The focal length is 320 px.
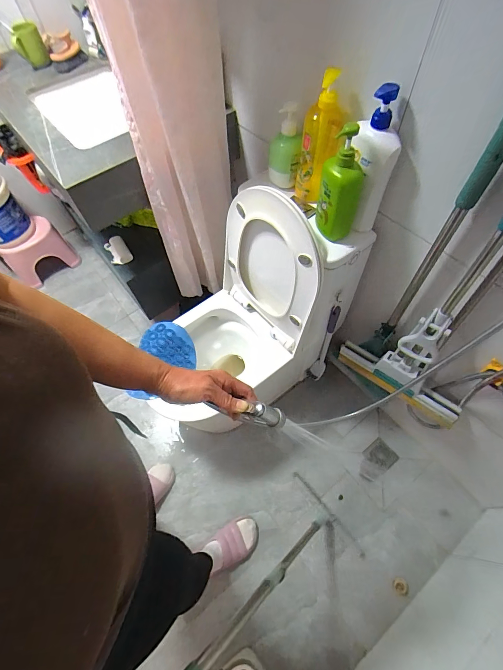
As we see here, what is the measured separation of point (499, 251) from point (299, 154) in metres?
0.475

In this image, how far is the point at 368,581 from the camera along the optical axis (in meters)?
1.078

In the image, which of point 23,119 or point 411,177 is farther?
point 23,119

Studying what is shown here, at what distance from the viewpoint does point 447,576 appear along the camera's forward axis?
38.93 inches

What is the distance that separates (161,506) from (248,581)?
0.396 metres

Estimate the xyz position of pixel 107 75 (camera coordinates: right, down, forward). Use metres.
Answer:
(-0.511, -0.924, 1.129)

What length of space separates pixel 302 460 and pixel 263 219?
3.058 ft

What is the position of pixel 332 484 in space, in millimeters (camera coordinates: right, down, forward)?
(315, 583, 1234)

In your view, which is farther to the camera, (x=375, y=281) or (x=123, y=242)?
(x=123, y=242)

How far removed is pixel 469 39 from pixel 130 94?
2.052 feet

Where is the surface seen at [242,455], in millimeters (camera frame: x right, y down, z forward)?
(-36, 492, 1289)

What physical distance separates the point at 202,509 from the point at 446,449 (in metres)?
0.964

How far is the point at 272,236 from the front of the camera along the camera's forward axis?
0.826 meters

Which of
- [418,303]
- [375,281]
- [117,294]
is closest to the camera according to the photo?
[418,303]

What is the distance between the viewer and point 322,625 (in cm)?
102.0

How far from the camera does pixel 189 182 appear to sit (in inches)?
33.31

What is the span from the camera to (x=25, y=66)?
47.89 inches

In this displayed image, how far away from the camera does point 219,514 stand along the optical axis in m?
1.185

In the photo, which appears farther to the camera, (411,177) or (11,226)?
(11,226)

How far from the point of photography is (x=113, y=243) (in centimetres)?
120.5

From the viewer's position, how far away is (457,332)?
806 millimetres

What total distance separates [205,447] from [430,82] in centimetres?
128.5

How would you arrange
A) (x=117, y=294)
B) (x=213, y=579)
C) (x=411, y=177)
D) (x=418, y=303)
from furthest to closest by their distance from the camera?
(x=117, y=294), (x=213, y=579), (x=418, y=303), (x=411, y=177)
